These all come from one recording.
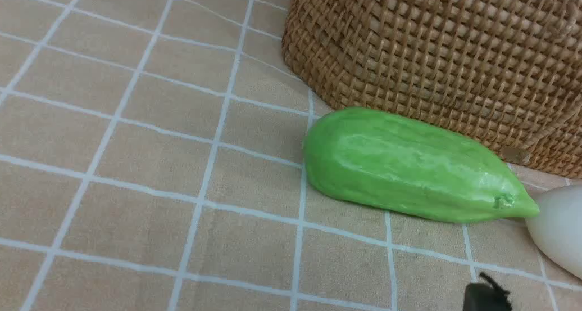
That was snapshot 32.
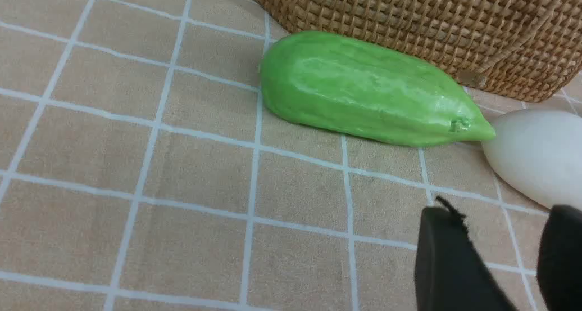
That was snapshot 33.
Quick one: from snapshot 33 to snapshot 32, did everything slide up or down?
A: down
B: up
A
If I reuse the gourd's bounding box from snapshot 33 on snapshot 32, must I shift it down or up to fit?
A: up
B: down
B
